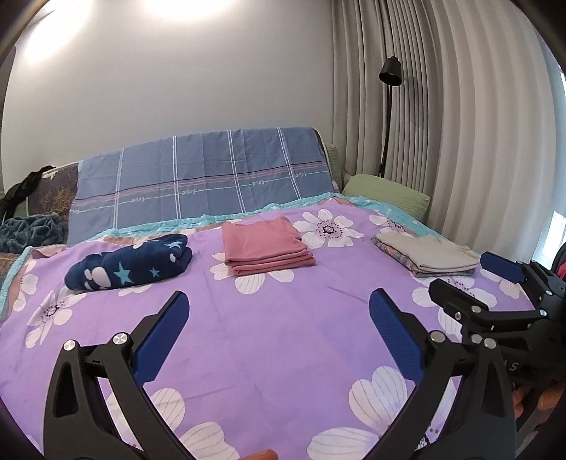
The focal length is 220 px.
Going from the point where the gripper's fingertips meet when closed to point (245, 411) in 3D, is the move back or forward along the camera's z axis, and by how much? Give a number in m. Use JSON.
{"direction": "forward", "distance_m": 0.064}

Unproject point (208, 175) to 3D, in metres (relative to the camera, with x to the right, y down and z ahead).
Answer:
(-0.355, -0.270, 1.019)

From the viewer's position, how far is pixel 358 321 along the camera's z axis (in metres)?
0.324

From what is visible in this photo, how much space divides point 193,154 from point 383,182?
1.032 meters

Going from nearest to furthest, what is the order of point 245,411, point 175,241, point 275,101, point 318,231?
point 245,411, point 175,241, point 318,231, point 275,101

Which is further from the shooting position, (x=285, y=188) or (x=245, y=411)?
(x=285, y=188)

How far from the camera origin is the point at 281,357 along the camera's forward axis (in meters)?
0.276

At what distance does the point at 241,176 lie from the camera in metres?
1.094

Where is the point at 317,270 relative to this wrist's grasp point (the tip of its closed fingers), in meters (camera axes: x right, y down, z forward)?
(0.082, 0.054, 0.342)

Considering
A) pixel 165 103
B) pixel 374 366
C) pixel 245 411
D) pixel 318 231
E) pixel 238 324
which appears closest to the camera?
pixel 245 411

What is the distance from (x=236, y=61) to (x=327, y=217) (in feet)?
3.854

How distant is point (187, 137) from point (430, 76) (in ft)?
4.400

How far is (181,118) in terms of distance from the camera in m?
1.085

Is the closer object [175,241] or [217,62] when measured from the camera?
[175,241]

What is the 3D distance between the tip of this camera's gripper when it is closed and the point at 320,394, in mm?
204

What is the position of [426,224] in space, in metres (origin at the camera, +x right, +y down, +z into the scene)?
(0.839, -0.028, 1.051)

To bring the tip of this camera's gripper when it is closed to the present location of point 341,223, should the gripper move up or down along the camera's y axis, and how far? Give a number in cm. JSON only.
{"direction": "up", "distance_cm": 5.8}

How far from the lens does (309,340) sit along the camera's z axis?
30.2 centimetres

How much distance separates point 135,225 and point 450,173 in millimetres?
1539

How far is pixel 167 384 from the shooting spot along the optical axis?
8.46 inches

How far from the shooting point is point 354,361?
25.9 cm

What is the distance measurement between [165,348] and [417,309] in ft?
1.292

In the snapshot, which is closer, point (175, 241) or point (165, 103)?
point (175, 241)

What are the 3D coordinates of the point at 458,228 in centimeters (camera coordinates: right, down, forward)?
(95.7, -0.7, 87.5)

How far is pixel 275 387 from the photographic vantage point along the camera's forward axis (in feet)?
0.752

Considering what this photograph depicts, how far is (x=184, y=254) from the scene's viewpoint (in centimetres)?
56.2

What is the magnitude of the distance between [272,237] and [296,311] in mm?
285
